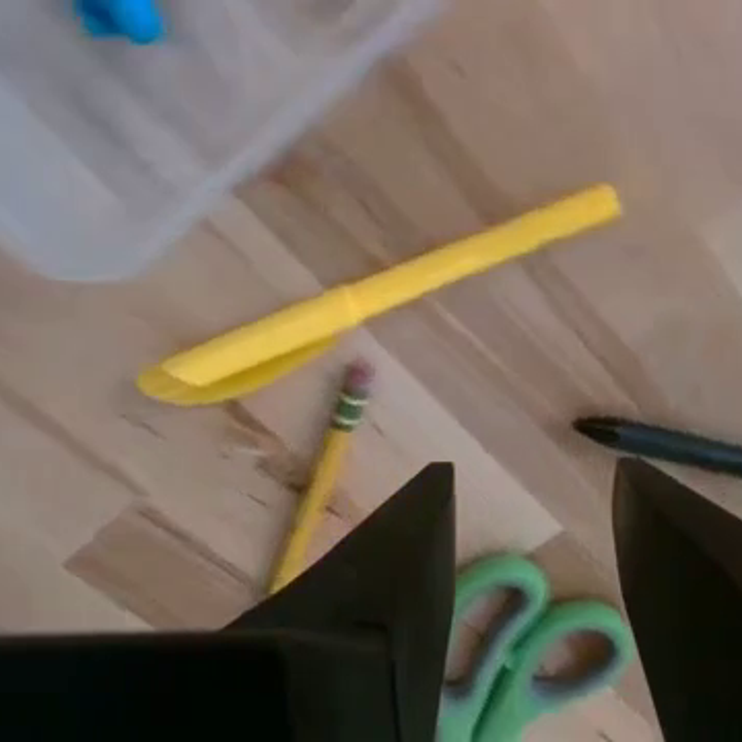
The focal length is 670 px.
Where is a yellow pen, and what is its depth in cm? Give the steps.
Pixel: (242, 359)
Endpoints: (157, 397), (616, 197)
Span in pixels = sqrt((616 - 157)^2 + (397 - 197)^2) = 501 px
Real span ≈ 13.6 cm
Depth = focal length * real span / span in pixels = 670 * 13.6 / 501 = 18.2 cm
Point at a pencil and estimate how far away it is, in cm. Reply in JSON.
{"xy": [347, 413], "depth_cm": 19.4}
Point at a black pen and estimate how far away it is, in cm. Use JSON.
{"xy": [642, 440], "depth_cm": 20.4}
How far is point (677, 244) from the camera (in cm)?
18.6
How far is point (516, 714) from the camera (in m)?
0.243
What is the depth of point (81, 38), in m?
0.157
